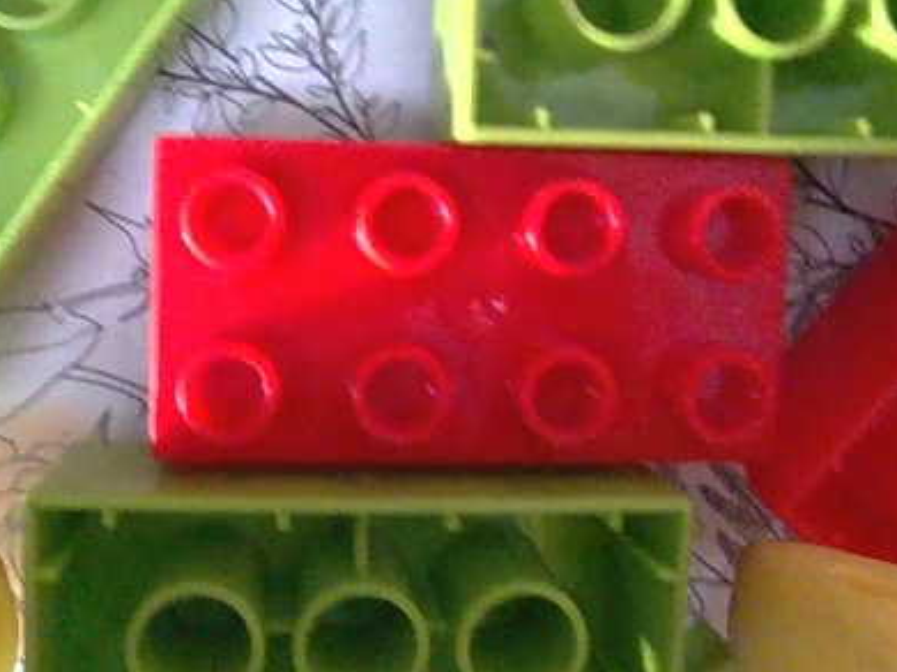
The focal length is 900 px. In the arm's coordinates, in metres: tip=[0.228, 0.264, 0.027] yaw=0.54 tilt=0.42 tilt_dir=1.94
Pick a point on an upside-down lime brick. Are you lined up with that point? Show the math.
Upside-down lime brick: pixel (357, 643)
Spot straight below the gripper: (374, 592)
Gap right in the image ~ -0.002 m
Gap up in the image ~ -0.006 m
Image right, in the arm's axes = (cos(yaw), sin(yaw)) = (cos(0.54), sin(0.54)) = (0.858, 0.514)
Image up, in the arm's axes = (-sin(yaw), cos(yaw)) = (-0.514, 0.858)
Move = gap right * image right + gap up * image up = -0.002 * (0.858, 0.514) + (-0.006) * (-0.514, 0.858) = (0.001, -0.006) m
New position = tip + move = (0.228, 0.264) + (0.001, -0.006) = (0.229, 0.258) m
Length of the move = sqrt(0.001**2 + (-0.006)**2) = 0.006 m
Lined up (within 0.02 m)? 0.006 < 0.02, so yes
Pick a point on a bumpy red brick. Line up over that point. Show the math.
Bumpy red brick: pixel (468, 302)
Spot straight below the gripper: (374, 592)
Gap right in the image ~ 0.009 m
Gap up in the image ~ 0.030 m
Image right, in the arm's axes = (cos(yaw), sin(yaw)) = (cos(0.54), sin(0.54)) = (0.858, 0.514)
Image up, in the arm's axes = (-sin(yaw), cos(yaw)) = (-0.514, 0.858)
Move = gap right * image right + gap up * image up = 0.009 * (0.858, 0.514) + 0.030 * (-0.514, 0.858) = (-0.008, 0.030) m
New position = tip + move = (0.228, 0.264) + (-0.008, 0.030) = (0.220, 0.294) m
Length of the move = sqrt((-0.008)**2 + 0.030**2) = 0.031 m
Already lined up (within 0.02 m)? 0.031 >= 0.02, so no
